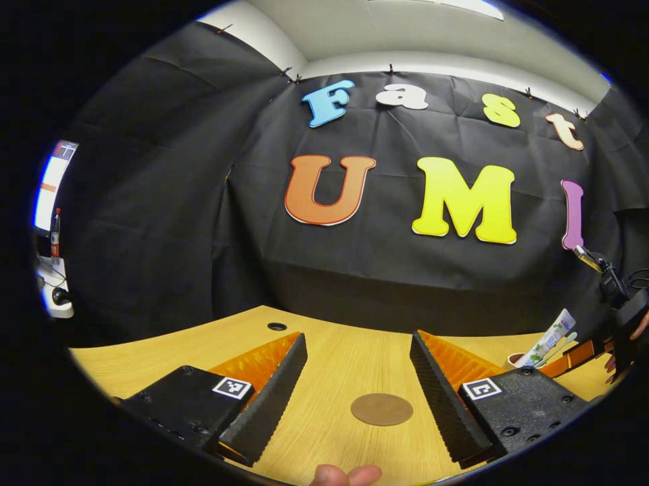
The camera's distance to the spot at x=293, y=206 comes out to 74cm.
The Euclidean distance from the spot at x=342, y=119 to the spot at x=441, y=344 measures 93cm.
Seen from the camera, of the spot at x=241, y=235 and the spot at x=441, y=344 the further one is the spot at x=241, y=235.
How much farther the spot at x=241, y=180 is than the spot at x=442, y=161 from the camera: 17cm.
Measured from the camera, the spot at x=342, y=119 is 77cm away.
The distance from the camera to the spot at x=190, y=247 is 74cm.
